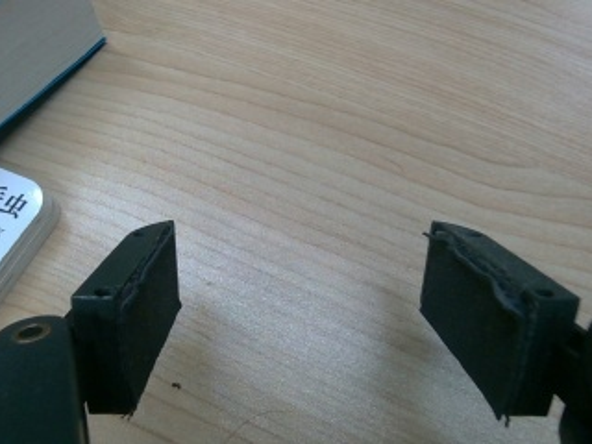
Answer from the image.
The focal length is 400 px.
Estimate depth: the point at <108, 76>. Use inches. Number only.
6

Does the point at <226, 393> appear closer to the camera than the point at <232, 185> in this picture?
Yes.

Camera-wise, the point at <100, 333> or the point at <49, 217>, which is closer?
point at <100, 333>

The point at <518, 165> vs the point at <487, 369>: is the first one nearer the camera?
No.

